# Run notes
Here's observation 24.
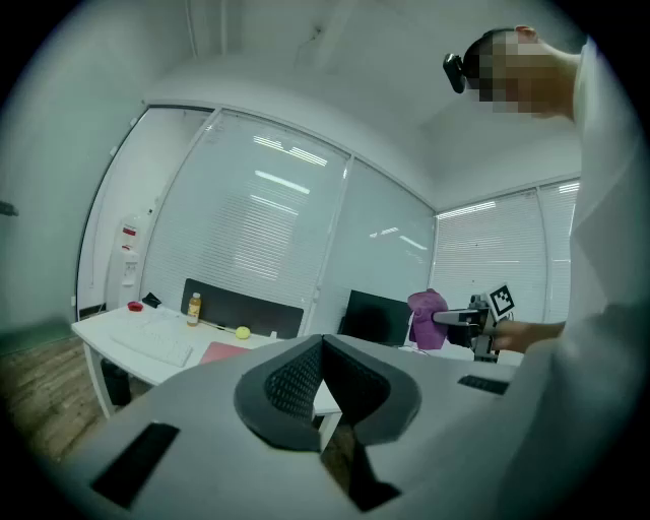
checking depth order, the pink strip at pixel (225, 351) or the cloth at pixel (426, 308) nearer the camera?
The cloth is closer.
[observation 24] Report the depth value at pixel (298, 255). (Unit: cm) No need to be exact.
105 cm or so.
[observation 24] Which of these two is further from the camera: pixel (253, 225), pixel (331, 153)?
Pixel (331, 153), it's more distant.
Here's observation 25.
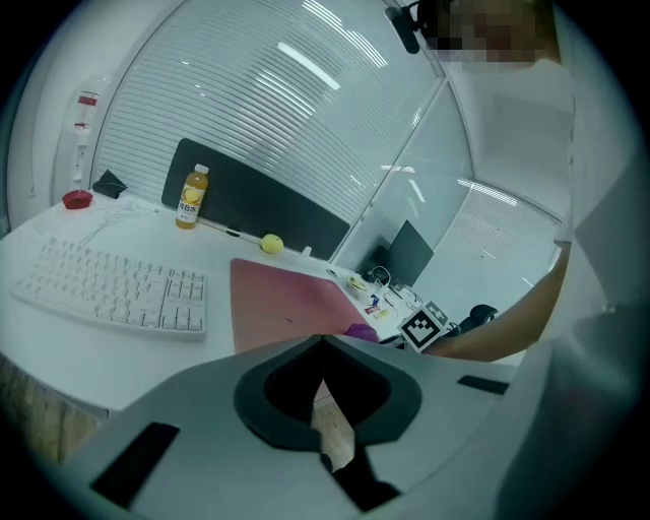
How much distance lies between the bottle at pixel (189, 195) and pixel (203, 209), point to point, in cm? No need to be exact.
Roughly 13 cm in a straight line.
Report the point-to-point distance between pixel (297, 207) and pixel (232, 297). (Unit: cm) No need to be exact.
Close to 44 cm.
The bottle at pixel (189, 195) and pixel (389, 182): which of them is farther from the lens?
Pixel (389, 182), I'd say.
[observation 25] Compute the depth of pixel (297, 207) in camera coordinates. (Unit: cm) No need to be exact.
Around 61 cm.
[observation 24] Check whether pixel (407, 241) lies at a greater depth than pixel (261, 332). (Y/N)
Y.
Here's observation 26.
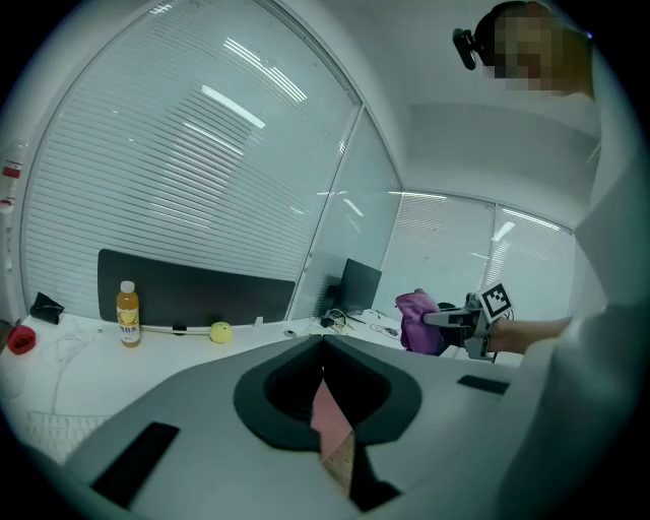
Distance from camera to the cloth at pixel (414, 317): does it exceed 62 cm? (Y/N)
N.
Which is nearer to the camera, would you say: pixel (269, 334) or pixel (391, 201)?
Pixel (269, 334), I think.
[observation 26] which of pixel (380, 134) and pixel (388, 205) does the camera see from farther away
Pixel (388, 205).
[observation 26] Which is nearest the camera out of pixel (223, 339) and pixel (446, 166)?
I'd say pixel (223, 339).
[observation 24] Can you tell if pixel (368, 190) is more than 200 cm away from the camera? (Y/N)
N.
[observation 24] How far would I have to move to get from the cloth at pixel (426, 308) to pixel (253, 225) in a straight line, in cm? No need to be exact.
Straight line: 101 cm.
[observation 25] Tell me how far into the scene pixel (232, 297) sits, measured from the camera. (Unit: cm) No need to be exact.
Maybe 30 cm.
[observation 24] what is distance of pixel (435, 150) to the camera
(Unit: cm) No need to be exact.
I'd say 170 cm.
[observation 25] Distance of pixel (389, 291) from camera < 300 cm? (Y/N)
Y.
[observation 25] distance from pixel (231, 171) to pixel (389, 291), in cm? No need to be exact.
Roughly 120 cm in a straight line.
